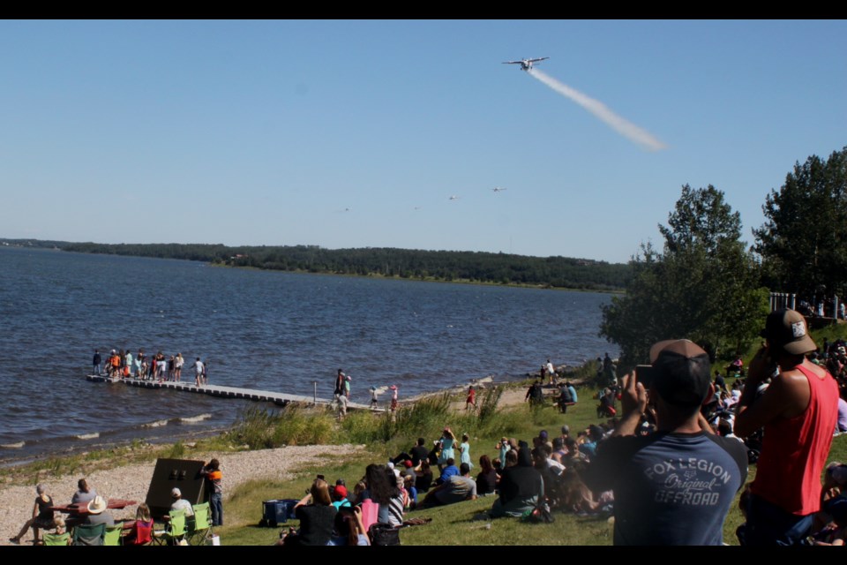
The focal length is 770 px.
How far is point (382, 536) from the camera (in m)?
9.05
